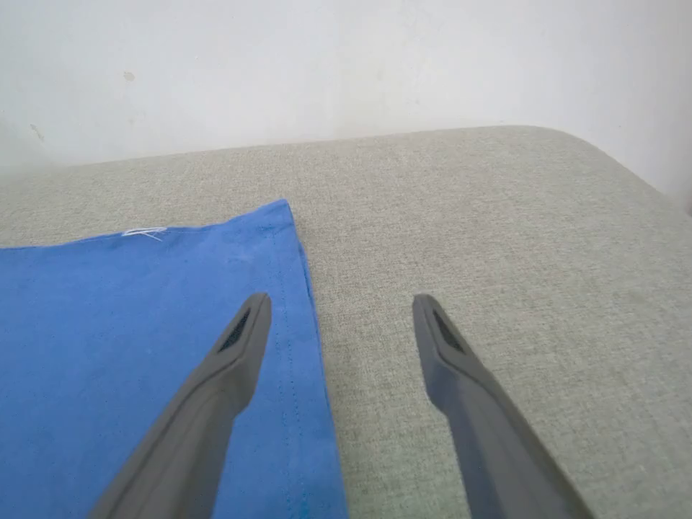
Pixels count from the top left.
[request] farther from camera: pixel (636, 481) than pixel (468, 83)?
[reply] no
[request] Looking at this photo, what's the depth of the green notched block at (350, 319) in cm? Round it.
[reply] This photo doesn't show any green notched block.
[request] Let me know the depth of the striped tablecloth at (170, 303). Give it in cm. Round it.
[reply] I don't see any striped tablecloth in this image.
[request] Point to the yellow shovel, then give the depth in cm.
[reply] I don't see a yellow shovel.
